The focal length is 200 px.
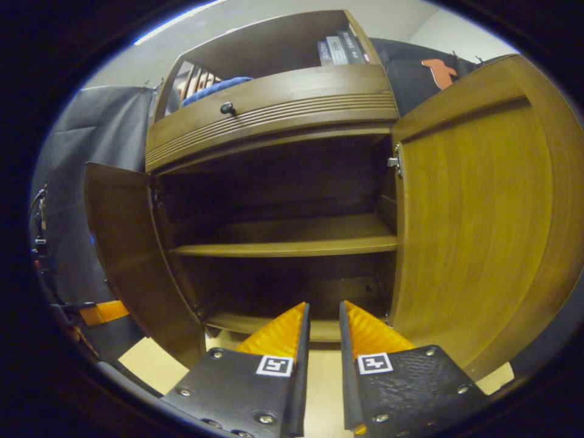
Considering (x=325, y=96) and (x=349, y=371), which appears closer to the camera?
(x=349, y=371)

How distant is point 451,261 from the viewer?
0.426 feet

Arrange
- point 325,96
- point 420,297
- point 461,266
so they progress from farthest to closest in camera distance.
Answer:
point 325,96, point 420,297, point 461,266

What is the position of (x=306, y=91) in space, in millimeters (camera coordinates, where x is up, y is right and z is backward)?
(233, 14, -251)

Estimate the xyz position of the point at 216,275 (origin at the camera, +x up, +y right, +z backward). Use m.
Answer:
(-0.200, -0.248, -0.573)

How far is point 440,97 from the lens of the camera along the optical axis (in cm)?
9.8

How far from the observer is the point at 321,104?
0.818 feet

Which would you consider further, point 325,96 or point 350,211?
point 350,211

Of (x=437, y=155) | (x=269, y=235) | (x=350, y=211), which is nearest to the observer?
(x=437, y=155)

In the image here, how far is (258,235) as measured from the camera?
1.470 feet

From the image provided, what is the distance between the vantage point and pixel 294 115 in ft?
0.86

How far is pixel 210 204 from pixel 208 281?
0.879ft

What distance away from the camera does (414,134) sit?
0.559 feet

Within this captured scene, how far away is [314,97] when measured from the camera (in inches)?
9.84

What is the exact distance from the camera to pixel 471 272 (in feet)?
0.32

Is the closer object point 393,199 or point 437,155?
point 437,155

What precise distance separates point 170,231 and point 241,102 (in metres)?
0.36

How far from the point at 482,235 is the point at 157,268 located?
0.54 metres

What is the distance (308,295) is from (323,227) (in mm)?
308

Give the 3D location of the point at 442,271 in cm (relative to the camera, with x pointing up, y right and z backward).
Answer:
(-6.0, 14.8, -14.5)

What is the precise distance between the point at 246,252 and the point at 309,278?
42.5 cm

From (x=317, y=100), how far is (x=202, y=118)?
22.2 centimetres

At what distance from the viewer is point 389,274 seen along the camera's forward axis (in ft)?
1.28
